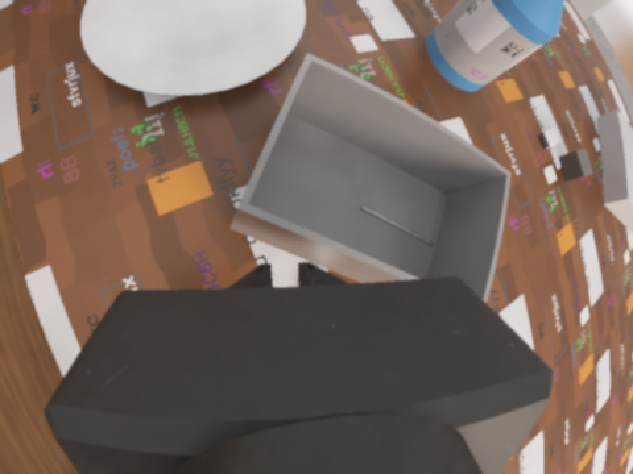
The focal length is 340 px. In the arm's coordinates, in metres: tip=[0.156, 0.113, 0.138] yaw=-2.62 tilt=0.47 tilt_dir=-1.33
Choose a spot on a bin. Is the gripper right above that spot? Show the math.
Bin: at (381, 173)
Going straight down, the gripper lands at: (267, 272)
Error right in the image ≈ 0.081 m
Error up in the image ≈ 0.064 m
Image right, in the arm's axes = (cos(yaw), sin(yaw)) = (cos(-2.62), sin(-2.62)) = (-0.867, -0.498)
Image up, in the arm's axes = (-sin(yaw), cos(yaw)) = (0.498, -0.867)
Move = error right · image right + error up · image up = 0.081 · (-0.867, -0.498) + 0.064 · (0.498, -0.867) = (-0.038, -0.096) m
Goal = tip + move = (0.156, 0.113) + (-0.038, -0.096) = (0.118, 0.017) m
Length of the move = √((-0.038)² + (-0.096)²) = 0.103 m
Lined up (within 0.02 m)? 0.103 ≥ 0.02, so no
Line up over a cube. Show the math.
Cube: at (575, 165)
Going straight down, the gripper lands at: (267, 272)
Error right in the image ≈ 0.320 m
Error up in the image ≈ 0.089 m
Image right, in the arm's axes = (cos(yaw), sin(yaw)) = (cos(-2.62), sin(-2.62)) = (-0.867, -0.498)
Image up, in the arm's axes = (-sin(yaw), cos(yaw)) = (0.498, -0.867)
Move = error right · image right + error up · image up = 0.320 · (-0.867, -0.498) + 0.089 · (0.498, -0.867) = (-0.233, -0.237) m
Goal = tip + move = (0.156, 0.113) + (-0.233, -0.237) = (-0.077, -0.124) m
Length of the move = √((-0.233)² + (-0.237)²) = 0.332 m
Already lined up (within 0.02 m)? 0.332 ≥ 0.02, so no
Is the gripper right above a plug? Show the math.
Plug: at (547, 137)
Going straight down, the gripper lands at: (267, 272)
Error right in the image ≈ 0.292 m
Error up in the image ≈ 0.119 m
Image right, in the arm's axes = (cos(yaw), sin(yaw)) = (cos(-2.62), sin(-2.62)) = (-0.867, -0.498)
Image up, in the arm's axes = (-sin(yaw), cos(yaw)) = (0.498, -0.867)
Move = error right · image right + error up · image up = 0.292 · (-0.867, -0.498) + 0.119 · (0.498, -0.867) = (-0.194, -0.249) m
Goal = tip + move = (0.156, 0.113) + (-0.194, -0.249) = (-0.038, -0.136) m
Length of the move = √((-0.194)² + (-0.249)²) = 0.316 m
Lined up (within 0.02 m)? 0.316 ≥ 0.02, so no
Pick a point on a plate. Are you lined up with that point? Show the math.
Plate: at (190, 41)
Going straight down, the gripper lands at: (267, 272)
Error right in the image ≈ -0.051 m
Error up in the image ≈ 0.161 m
Image right, in the arm's axes = (cos(yaw), sin(yaw)) = (cos(-2.62), sin(-2.62)) = (-0.867, -0.498)
Image up, in the arm's axes = (-sin(yaw), cos(yaw)) = (0.498, -0.867)
Move = error right · image right + error up · image up = -0.051 · (-0.867, -0.498) + 0.161 · (0.498, -0.867) = (0.124, -0.114) m
Goal = tip + move = (0.156, 0.113) + (0.124, -0.114) = (0.280, -0.001) m
Length of the move = √(0.124² + (-0.114)²) = 0.168 m
Lined up (within 0.02 m)? 0.168 ≥ 0.02, so no
